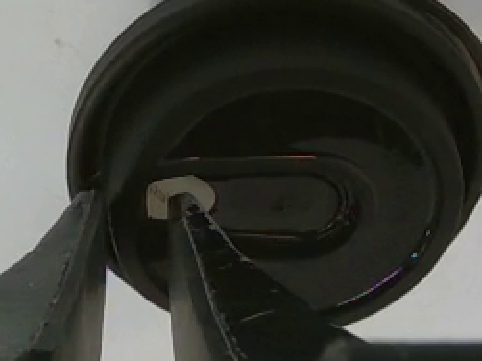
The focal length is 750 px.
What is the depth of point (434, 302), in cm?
32.1
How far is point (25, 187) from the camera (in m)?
0.29
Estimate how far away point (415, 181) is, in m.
0.14
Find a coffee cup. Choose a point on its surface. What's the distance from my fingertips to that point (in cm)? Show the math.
Where the fingertips would meet: at (135, 206), depth: about 14.9 cm
Coffee cup: at (287, 108), depth: about 13.7 cm
Forward = object depth - fingertip depth = 13.7 - 14.9 = -1.2 cm
Right of the fingertips: about 2.8 cm
Down from the fingertips: about -1.9 cm
Straight-line distance = sqrt(forward^2 + right^2 + down^2) = sqrt((-1.2)^2 + 2.8^2 + (-1.9)^2) = 3.6 cm
